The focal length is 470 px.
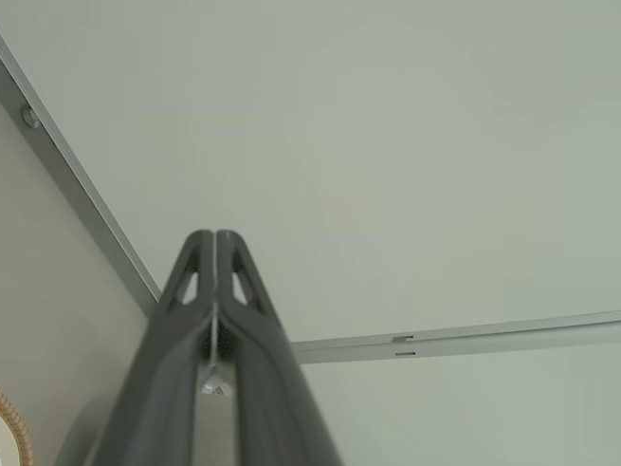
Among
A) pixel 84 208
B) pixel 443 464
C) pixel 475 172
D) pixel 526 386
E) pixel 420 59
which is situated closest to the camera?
pixel 420 59

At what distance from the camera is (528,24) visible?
526 mm

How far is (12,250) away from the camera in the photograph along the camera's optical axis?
1.873ft

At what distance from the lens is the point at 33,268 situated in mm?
606

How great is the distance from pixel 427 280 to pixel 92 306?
1.775 ft

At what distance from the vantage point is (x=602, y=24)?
20.71 inches

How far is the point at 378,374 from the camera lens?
933mm

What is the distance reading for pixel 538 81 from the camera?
1.857 feet

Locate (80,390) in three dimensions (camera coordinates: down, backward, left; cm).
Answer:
(24.8, -66.6, 35.2)

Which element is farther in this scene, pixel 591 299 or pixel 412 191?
pixel 591 299

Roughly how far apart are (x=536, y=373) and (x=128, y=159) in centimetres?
77.8

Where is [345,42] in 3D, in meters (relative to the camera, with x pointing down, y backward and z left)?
(-0.215, -0.536, -0.039)

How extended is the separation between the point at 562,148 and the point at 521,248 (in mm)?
160

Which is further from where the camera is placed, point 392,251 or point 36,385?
point 392,251

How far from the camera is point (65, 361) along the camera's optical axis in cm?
64.2

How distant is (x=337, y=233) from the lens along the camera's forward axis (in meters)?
0.71

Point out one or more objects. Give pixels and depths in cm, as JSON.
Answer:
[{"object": "pale wall panel", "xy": [447, 83], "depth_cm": 56.8}]

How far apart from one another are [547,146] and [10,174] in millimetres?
703
